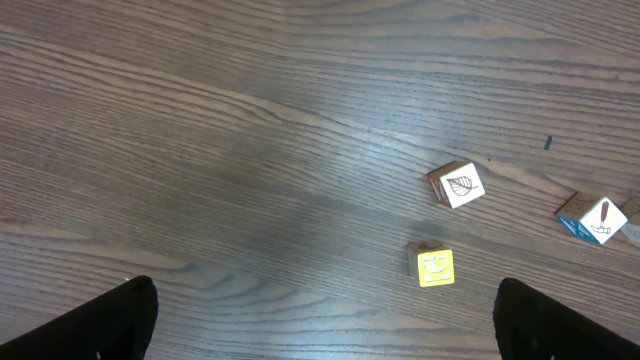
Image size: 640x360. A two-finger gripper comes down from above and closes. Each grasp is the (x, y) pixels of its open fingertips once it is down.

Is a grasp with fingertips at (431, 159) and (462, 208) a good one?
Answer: Yes

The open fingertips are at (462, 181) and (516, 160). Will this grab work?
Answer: No

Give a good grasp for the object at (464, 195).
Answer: [[413, 201], [484, 158]]

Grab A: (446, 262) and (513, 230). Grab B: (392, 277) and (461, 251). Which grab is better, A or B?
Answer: B

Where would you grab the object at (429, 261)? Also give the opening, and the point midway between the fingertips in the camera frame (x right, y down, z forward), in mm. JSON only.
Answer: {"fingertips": [[397, 264], [454, 254]], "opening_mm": 53, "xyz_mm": [95, 72, 296]}

